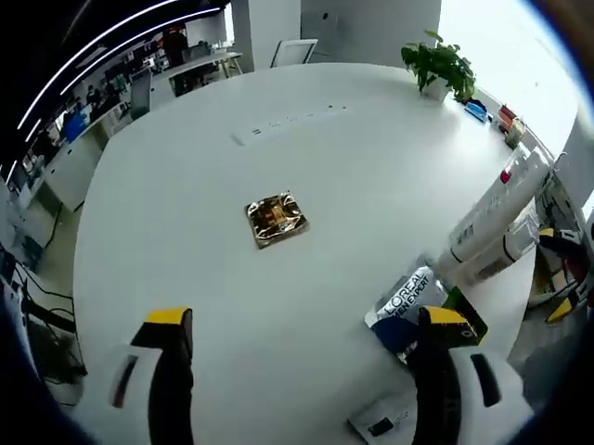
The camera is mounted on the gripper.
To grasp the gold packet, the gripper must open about 6.2 cm.
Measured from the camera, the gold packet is 23.3 cm away.
